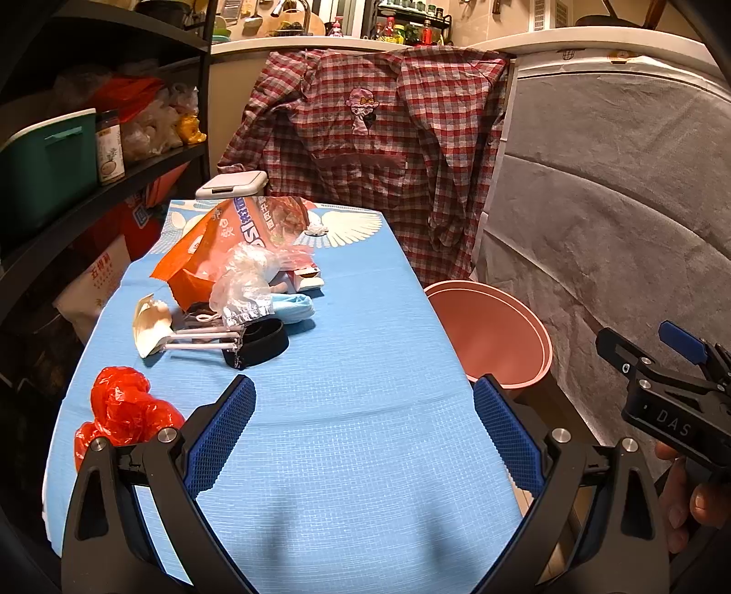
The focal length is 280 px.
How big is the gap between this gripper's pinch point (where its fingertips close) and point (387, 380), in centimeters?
14.0

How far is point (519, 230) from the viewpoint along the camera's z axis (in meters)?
0.507

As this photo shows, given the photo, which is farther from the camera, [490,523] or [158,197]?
[158,197]

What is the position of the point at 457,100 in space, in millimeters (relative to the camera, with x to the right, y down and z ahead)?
(221, -478, 534)

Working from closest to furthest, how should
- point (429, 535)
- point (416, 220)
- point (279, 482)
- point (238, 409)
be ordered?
point (238, 409) → point (429, 535) → point (279, 482) → point (416, 220)

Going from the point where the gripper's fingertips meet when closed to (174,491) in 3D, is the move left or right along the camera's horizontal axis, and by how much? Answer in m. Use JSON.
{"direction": "left", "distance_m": 0.045}

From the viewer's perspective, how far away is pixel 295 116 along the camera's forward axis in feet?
2.371

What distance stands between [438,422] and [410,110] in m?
0.702

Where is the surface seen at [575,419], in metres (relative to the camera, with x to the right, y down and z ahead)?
(0.350, 0.203, 0.339)

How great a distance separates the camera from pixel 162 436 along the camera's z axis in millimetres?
62

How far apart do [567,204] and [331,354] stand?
0.446m

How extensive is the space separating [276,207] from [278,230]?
3.6 centimetres

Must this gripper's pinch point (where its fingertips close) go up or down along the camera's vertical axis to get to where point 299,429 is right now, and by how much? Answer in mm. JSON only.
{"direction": "down", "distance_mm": 75}

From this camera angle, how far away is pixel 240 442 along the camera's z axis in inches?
7.66

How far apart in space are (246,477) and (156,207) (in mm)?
785

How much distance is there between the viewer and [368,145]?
743 mm

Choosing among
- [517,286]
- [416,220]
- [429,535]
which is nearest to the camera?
[429,535]

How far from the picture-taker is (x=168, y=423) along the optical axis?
0.573 ft

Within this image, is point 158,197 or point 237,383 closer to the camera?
point 237,383

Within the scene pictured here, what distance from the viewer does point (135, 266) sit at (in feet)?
1.125

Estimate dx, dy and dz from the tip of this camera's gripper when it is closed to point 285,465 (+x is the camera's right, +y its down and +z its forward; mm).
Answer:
(-63, 97, 55)

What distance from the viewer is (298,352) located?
0.924ft

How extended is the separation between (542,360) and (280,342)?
15.61 inches

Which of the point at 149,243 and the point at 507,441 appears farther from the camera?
the point at 149,243

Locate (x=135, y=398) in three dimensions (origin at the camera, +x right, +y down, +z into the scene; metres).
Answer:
(-0.186, 0.081, 0.159)

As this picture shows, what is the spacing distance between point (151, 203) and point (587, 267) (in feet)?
3.099

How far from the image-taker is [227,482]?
0.164 m
